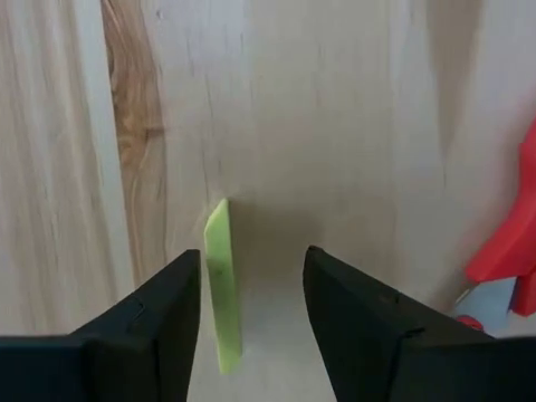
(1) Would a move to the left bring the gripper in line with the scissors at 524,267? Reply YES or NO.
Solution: NO
